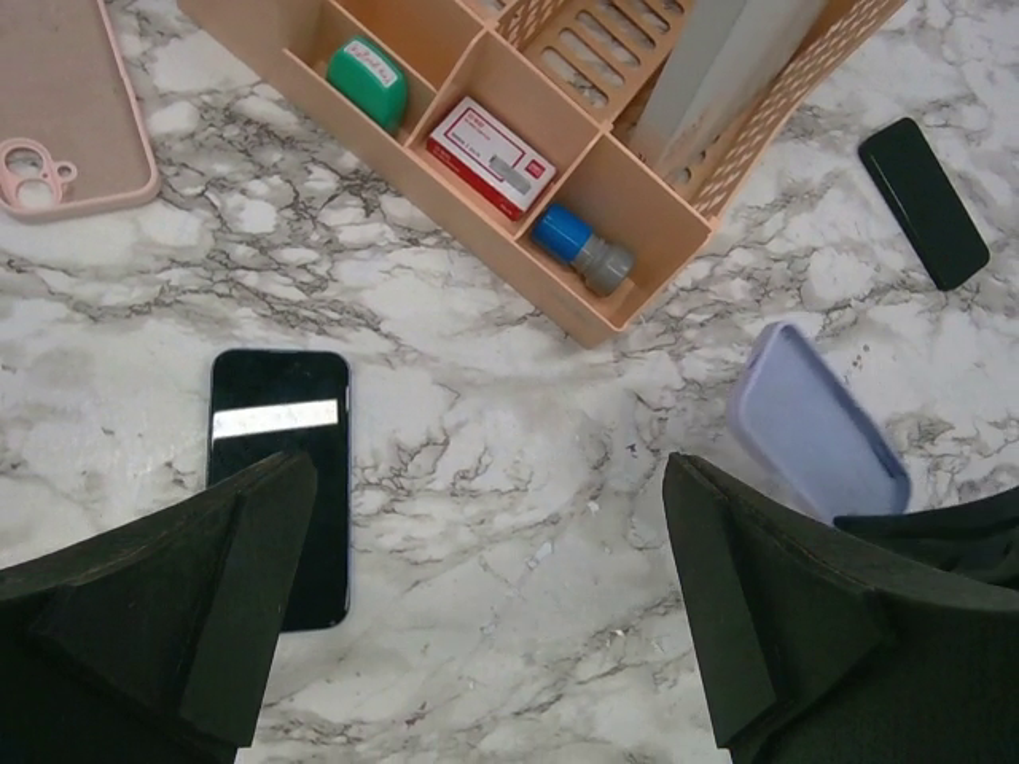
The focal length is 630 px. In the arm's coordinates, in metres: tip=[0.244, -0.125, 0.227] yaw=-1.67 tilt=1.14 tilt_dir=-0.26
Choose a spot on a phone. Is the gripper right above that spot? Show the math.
Phone: at (327, 534)
Going straight down, the gripper lands at: (377, 509)
Offset right in the image ≈ -0.026 m
Offset up in the image ≈ -0.014 m
Image right, in the arm's axes = (cos(yaw), sin(yaw)) = (cos(-1.67), sin(-1.67)) = (-0.099, -0.995)
Image up, in the arm's axes = (-sin(yaw), cos(yaw)) = (0.995, -0.099)
Move = offset right × image right + offset up × image up = -0.026 × (-0.099, -0.995) + (-0.014) × (0.995, -0.099) = (-0.011, 0.027) m
Goal = tip + move = (0.244, -0.125) + (-0.011, 0.027) = (0.233, -0.098) m
Length of the move = √((-0.011)² + 0.027²) = 0.029 m
Lined up (within 0.02 m)? 0.029 ≥ 0.02, so no
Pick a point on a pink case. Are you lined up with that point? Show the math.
Pink case: at (64, 112)
Going straight down, the gripper lands at: (377, 509)
Offset right in the image ≈ -0.176 m
Offset up in the image ≈ 0.208 m
Image right, in the arm's axes = (cos(yaw), sin(yaw)) = (cos(-1.67), sin(-1.67)) = (-0.099, -0.995)
Image up, in the arm's axes = (-sin(yaw), cos(yaw)) = (0.995, -0.099)
Move = offset right × image right + offset up × image up = -0.176 × (-0.099, -0.995) + 0.208 × (0.995, -0.099) = (0.224, 0.155) m
Goal = tip + move = (0.244, -0.125) + (0.224, 0.155) = (0.468, 0.030) m
Length of the move = √(0.224² + 0.155²) = 0.272 m
Lined up (within 0.02 m)? 0.272 ≥ 0.02, so no
